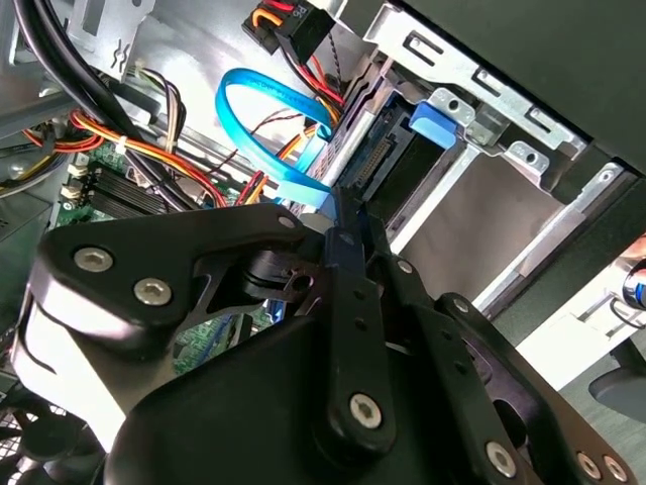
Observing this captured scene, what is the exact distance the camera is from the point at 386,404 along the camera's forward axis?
0.068m

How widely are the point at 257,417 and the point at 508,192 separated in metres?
0.190

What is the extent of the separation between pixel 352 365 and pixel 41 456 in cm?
33.7

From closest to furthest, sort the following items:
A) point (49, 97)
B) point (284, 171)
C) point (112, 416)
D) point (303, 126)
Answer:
point (112, 416)
point (284, 171)
point (49, 97)
point (303, 126)

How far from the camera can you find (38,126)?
0.822 ft

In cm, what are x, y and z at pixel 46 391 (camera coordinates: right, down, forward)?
(-5.4, 3.0, 7.7)

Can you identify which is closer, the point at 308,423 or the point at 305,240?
the point at 308,423

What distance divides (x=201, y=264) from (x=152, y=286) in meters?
0.016

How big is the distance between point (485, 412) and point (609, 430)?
224.9cm

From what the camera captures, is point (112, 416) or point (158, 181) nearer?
point (112, 416)

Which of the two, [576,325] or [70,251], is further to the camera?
[576,325]

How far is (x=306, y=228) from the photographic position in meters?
0.119

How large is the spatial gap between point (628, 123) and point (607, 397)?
0.648m

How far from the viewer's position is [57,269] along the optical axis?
0.067m

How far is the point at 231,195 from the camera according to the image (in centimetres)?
32.0

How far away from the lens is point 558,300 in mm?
156

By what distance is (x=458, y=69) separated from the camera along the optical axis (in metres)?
0.120

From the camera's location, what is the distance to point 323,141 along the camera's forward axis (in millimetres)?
213

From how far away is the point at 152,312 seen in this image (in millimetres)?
68

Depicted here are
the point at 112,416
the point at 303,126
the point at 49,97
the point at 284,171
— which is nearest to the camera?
the point at 112,416

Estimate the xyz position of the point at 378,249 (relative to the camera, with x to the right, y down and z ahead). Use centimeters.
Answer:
(1.8, 0.3, 12.6)

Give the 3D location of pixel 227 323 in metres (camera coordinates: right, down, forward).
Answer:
(-0.084, 0.074, 0.352)

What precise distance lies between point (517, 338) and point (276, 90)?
0.490 ft
